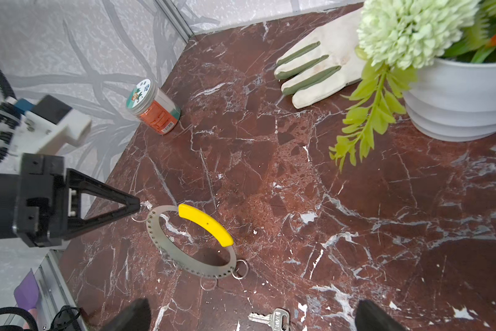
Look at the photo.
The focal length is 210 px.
Prompt: Moving the flower pot at (464, 100) away from the photo's centre by pulling: which side is the puller on, left or right?
Response: right

Prompt: To move the pale glove at (324, 73) away from the middle of the image, do I slide it right or left?
Response: right

Prompt: Someone sees this photo reflected in a mirror. Which half, left or right, should they look at to find the part of the flower pot at (464, 100)?
Response: left

